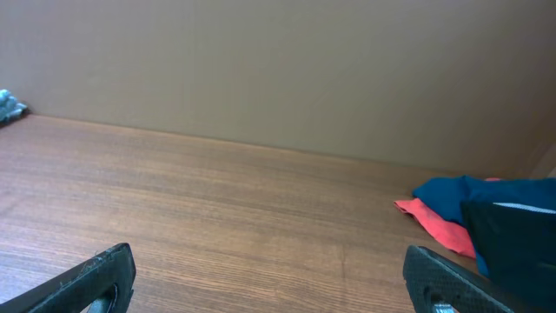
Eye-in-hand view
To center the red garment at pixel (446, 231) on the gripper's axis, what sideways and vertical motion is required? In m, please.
Right 0.249 m / down 0.199 m
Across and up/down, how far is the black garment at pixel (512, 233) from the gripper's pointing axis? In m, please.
Right 0.298 m / down 0.163 m
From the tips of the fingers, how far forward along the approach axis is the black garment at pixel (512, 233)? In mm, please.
~210 mm
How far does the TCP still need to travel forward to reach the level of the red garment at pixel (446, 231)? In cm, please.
~25.6 cm
